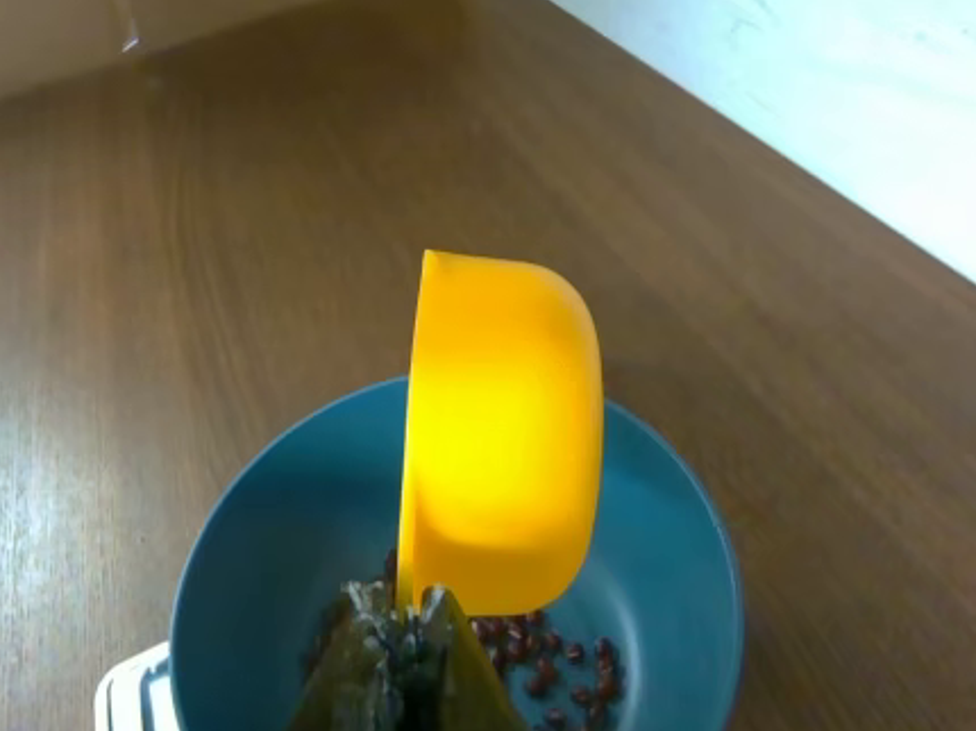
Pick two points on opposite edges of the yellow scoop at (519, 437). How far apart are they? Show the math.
True size ≈ 3.1 cm
Edges: (408, 430), (601, 443)
Size in pixels = √((601 − 408)² + (443 − 430)²) = 193 px
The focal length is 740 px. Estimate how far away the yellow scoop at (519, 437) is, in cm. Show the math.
Depth = focal length × true size / size in pixels = 740 × 3.1 / 193 = 11.9 cm
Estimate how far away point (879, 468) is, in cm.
33.4
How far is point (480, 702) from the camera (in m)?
0.064
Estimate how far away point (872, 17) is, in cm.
41.0
